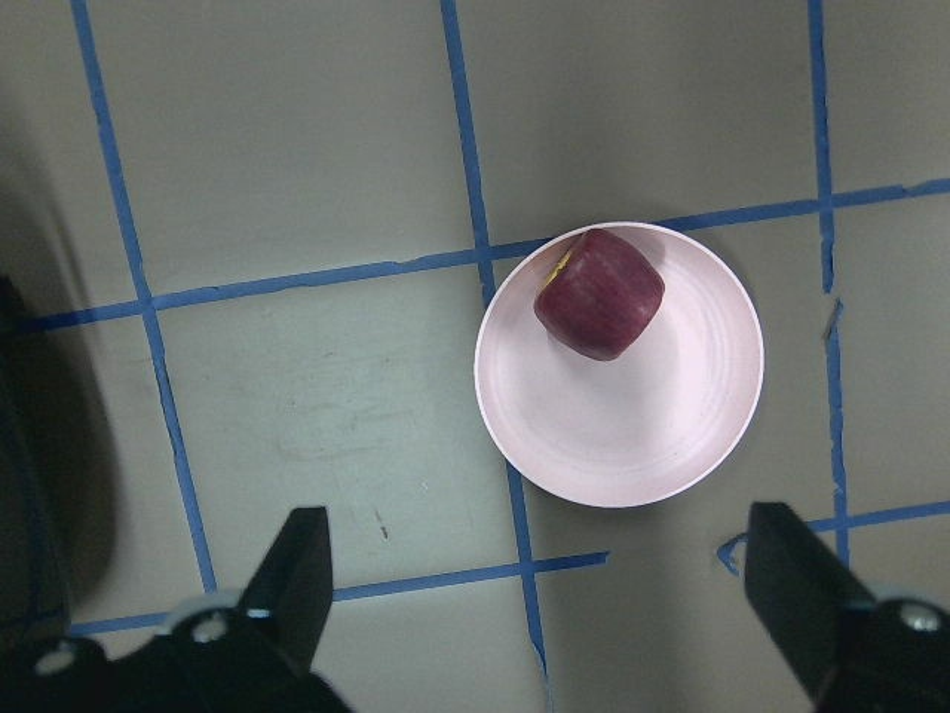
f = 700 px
For someone standing behind the camera and looking the same way, is the plate at (640,432) to their left or right? Format: JSON

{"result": "right"}

Relative to the plate at (640,432), is the camera's pointing error a leftward one? Format: JSON

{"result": "yes"}

